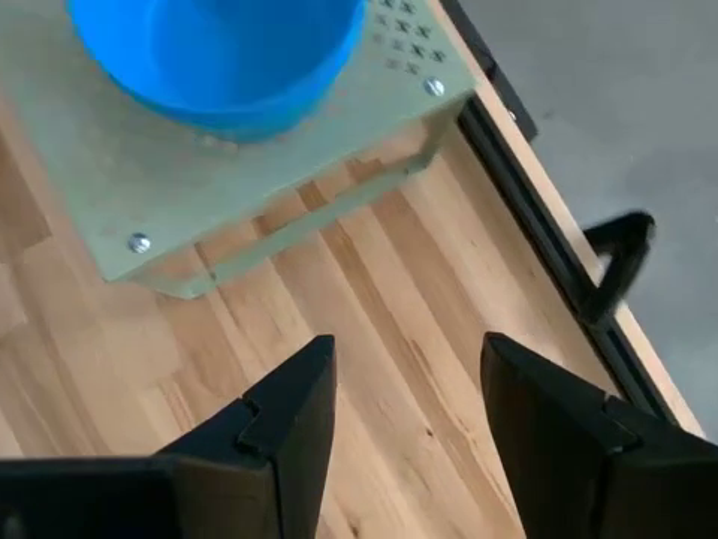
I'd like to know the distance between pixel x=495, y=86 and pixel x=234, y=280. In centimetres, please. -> 60.2 cm.
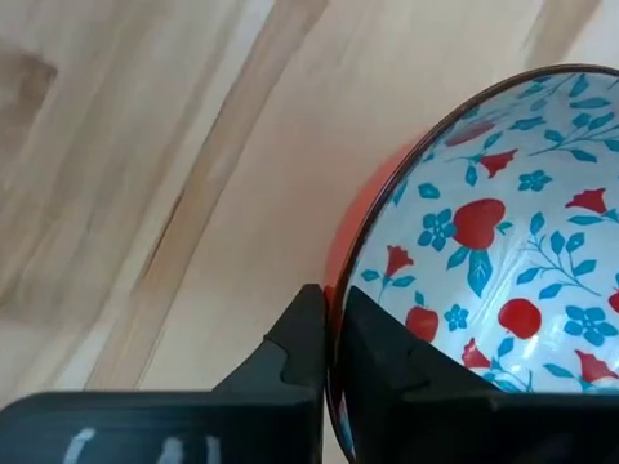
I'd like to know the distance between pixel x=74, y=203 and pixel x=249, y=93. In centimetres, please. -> 6.5 cm.
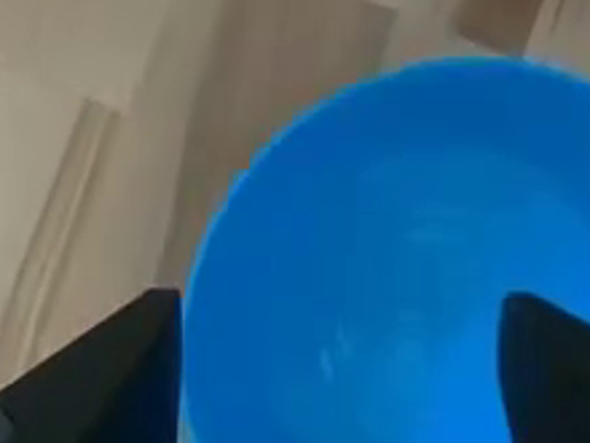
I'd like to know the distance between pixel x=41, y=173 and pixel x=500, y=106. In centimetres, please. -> 11.2 cm.
